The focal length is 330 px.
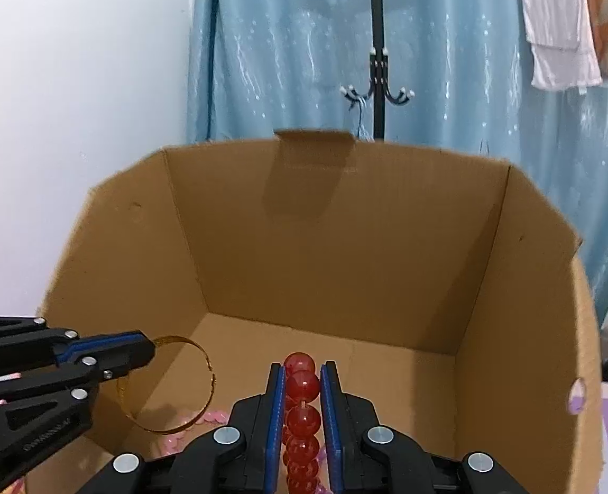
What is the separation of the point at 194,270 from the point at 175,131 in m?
1.042

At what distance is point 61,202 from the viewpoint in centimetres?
75.0

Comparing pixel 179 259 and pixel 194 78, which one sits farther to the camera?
pixel 194 78

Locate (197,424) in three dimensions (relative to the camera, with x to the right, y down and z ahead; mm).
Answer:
(-97, 159, 252)

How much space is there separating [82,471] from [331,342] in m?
0.272

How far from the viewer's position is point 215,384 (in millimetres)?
297

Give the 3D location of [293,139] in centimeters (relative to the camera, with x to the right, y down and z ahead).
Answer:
(-0.8, -8.7, 25.4)

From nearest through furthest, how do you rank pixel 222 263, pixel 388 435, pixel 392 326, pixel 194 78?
pixel 388 435
pixel 392 326
pixel 222 263
pixel 194 78

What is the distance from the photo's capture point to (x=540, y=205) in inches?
6.17

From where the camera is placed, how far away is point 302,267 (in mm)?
313

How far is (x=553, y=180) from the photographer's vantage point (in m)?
0.930

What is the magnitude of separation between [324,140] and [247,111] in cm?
103.2

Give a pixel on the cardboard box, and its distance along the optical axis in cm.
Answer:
[360,259], 28.8 cm

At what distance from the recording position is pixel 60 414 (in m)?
0.087

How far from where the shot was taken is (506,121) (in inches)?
35.65

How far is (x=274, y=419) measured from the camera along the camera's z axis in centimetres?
8.5

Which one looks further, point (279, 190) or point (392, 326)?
point (392, 326)

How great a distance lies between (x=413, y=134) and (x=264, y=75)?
1.870 feet
